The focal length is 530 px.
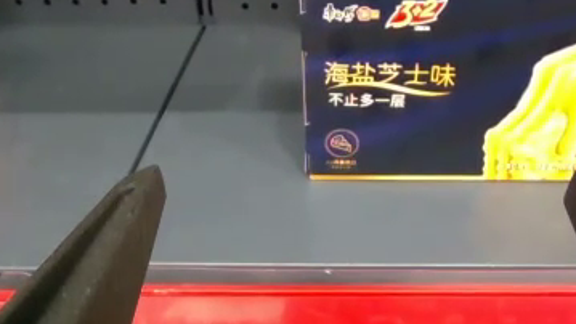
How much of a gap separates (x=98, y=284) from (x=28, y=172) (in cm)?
24.5

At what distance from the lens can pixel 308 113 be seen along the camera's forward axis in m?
0.26

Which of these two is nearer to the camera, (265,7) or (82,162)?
(82,162)

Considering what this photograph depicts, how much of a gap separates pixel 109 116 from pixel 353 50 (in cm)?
18.8

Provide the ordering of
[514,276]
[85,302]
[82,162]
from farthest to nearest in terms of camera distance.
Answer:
[82,162]
[514,276]
[85,302]

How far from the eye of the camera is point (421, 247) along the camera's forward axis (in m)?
0.23

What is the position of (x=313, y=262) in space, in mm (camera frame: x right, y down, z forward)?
(12, 45, 230)

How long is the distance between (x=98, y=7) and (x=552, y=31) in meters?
0.40

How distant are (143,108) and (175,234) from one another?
0.449 feet

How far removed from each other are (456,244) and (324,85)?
0.10m

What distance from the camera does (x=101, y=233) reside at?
0.10 m

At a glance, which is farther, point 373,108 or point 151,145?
point 151,145

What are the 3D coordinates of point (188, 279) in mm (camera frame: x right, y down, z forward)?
(-44, 53, 234)

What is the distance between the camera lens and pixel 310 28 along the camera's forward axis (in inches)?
9.19

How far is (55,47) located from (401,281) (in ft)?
1.20

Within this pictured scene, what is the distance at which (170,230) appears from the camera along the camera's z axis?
0.25 meters

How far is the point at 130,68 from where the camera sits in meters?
0.42

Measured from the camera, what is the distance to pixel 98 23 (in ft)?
1.63

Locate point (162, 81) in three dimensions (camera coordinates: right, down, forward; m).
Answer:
(-0.090, -0.058, 0.395)

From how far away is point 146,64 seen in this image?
1.382ft

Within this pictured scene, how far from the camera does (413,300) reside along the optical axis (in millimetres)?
219

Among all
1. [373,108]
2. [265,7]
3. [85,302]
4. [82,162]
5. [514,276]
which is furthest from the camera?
[265,7]

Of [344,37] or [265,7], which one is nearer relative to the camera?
[344,37]
